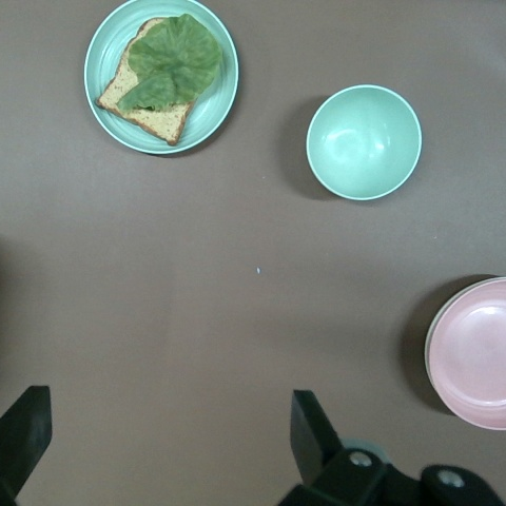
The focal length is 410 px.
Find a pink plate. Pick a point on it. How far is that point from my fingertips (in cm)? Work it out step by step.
Where the fingertips would meet: pixel (171, 412), depth ≈ 16.4 cm
Pink plate: pixel (484, 353), depth ≈ 53.2 cm
Ahead = object depth − fingertip depth = 53.2 − 16.4 = 36.8 cm
Right of the fingertips ≈ 38.7 cm
Down from the fingertips ≈ 6.4 cm
Straight-line distance = √(ahead² + right² + down²) = √(36.8² + 38.7² + 6.4²) = 53.8 cm
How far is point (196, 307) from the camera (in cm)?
57.0
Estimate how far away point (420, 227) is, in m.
0.537
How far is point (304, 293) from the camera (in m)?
0.557
